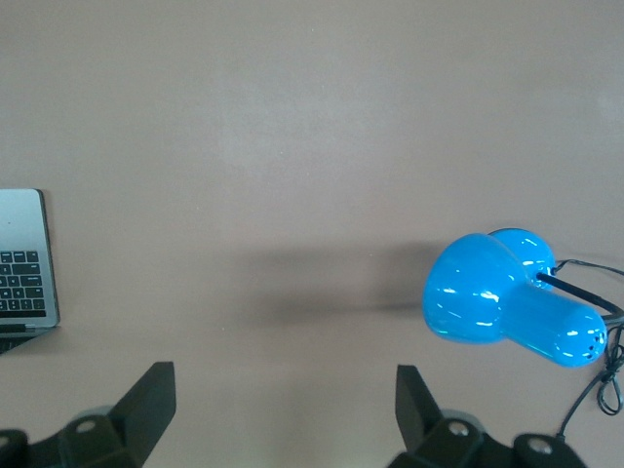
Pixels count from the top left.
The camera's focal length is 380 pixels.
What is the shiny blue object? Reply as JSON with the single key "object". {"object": "lamp"}
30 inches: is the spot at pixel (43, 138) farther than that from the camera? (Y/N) N
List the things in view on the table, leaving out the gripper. laptop, desk lamp with its cord
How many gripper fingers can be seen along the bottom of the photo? two
